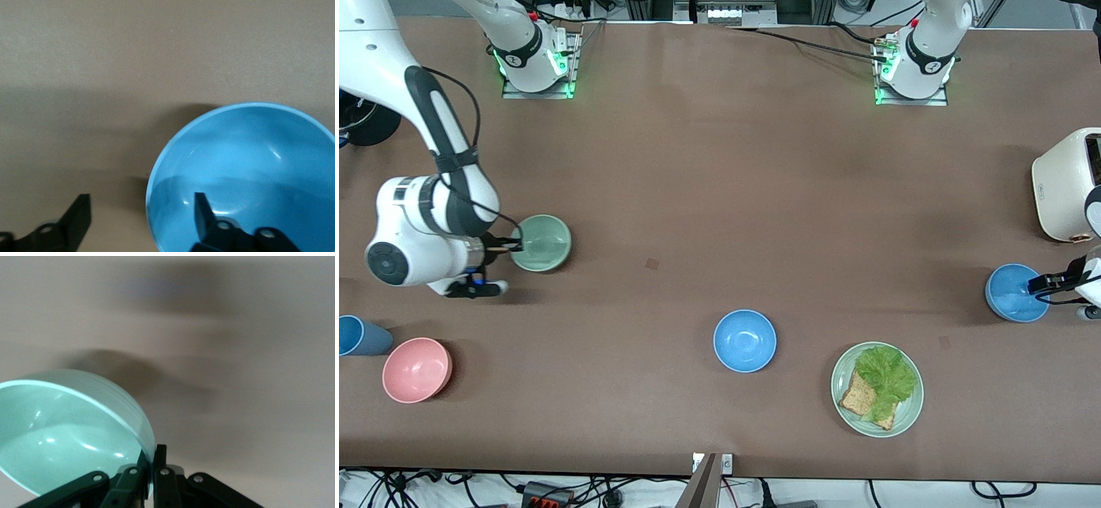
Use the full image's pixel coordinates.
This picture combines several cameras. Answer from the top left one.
in-hand camera vertical offset from the tool axis to the blue bowl at <246, 167> (cm): 1.8 up
lateral correction for the blue bowl at <246, 167> (cm): 8.6 right
the blue bowl at <246, 167> camera distance (cm): 18.6
